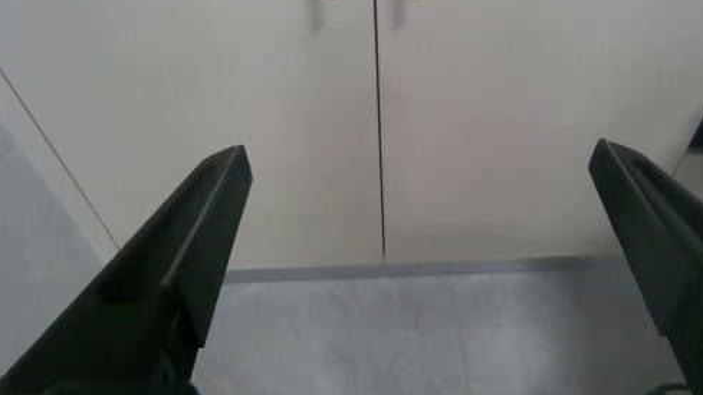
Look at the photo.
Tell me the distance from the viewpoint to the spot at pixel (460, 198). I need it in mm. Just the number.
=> 627
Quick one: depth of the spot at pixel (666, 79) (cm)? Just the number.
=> 49.3
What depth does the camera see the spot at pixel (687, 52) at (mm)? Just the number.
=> 469
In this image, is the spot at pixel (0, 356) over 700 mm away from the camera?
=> no
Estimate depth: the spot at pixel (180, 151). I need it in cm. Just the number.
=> 56.4
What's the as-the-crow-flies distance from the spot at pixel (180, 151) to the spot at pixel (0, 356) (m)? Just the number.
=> 0.296
